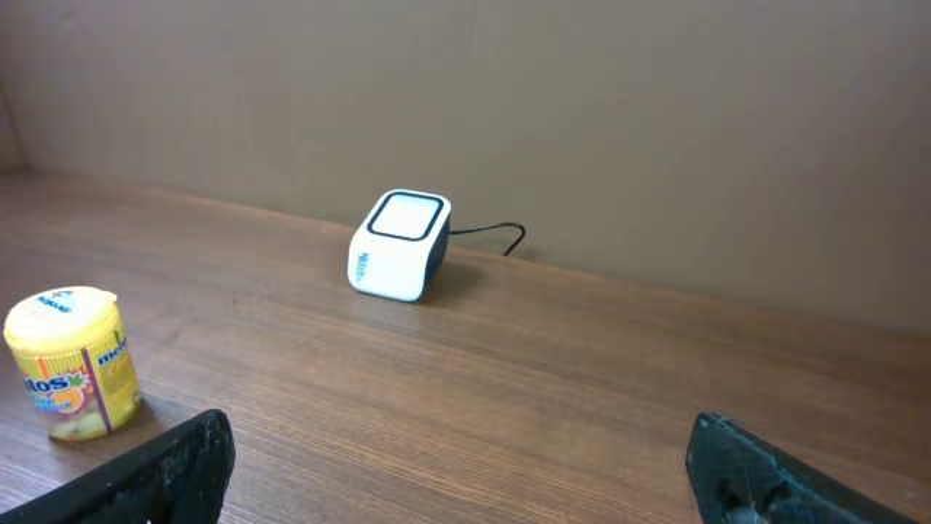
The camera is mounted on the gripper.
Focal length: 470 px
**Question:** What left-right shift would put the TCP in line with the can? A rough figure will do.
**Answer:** left: 248 millimetres

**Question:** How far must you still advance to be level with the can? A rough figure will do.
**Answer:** about 172 millimetres

